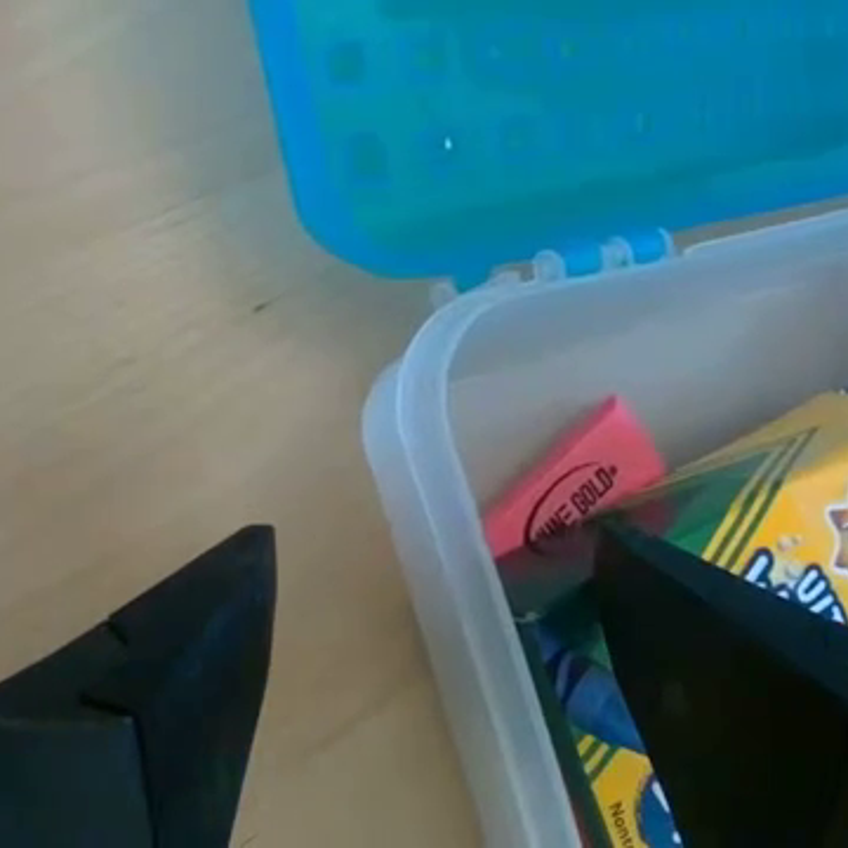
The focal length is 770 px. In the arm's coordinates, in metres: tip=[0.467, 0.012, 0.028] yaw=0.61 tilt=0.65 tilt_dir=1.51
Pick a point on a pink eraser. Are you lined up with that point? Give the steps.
Pink eraser: at (601, 462)
Going straight down, the gripper lands at: (350, 562)
Error right in the picture ≈ 0.044 m
Error up in the picture ≈ 0.017 m
Picture right, in the arm's axes = (cos(yaw), sin(yaw)) = (cos(0.61), sin(0.61)) = (0.820, 0.573)
Picture up, in the arm's axes = (-sin(yaw), cos(yaw)) = (-0.573, 0.820)
Move = error right × picture right + error up × picture up = 0.044 × (0.820, 0.573) + 0.017 × (-0.573, 0.820) = (0.026, 0.039) m
Goal = tip + move = (0.467, 0.012) + (0.026, 0.039) = (0.493, 0.051) m
Distance to move = √(0.026² + 0.039²) = 0.047 m
Lined up (within 0.02 m)? 0.047 ≥ 0.02, so no
